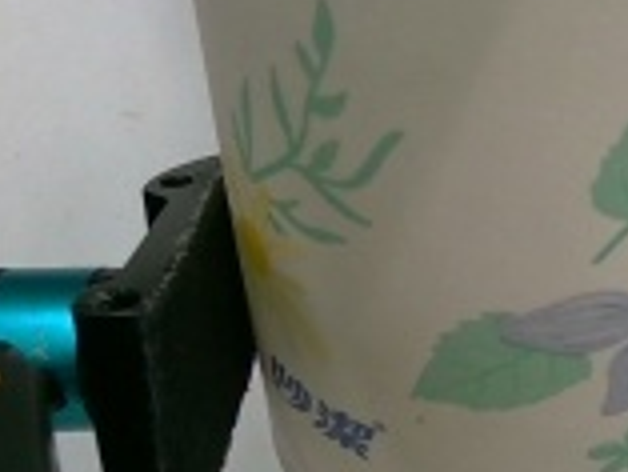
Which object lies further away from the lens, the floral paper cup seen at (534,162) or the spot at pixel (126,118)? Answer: The spot at pixel (126,118).
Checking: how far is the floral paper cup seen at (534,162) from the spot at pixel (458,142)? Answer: ~0.6cm.
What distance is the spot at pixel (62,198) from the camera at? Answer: ~19.2cm.
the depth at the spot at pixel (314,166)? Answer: ~6.9cm.
